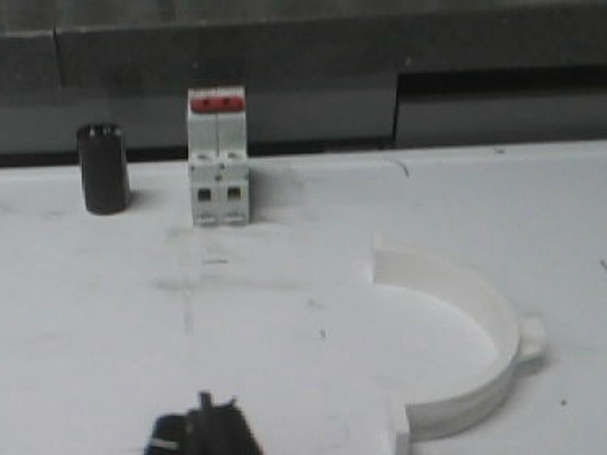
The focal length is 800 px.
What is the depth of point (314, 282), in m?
0.440
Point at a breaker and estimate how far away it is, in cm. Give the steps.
Position in the image: (216, 120)
Endpoints: (215, 89), (222, 223)
Apparent span = √((222 - 215)² + (223 - 89)²) = 134 px
Actual span ≈ 8.0 cm
Distance from the camera = focal length · actual span / apparent span = 800 · 8.0 / 134 = 47.8 cm
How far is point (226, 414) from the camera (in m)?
0.108
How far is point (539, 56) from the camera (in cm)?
51.7
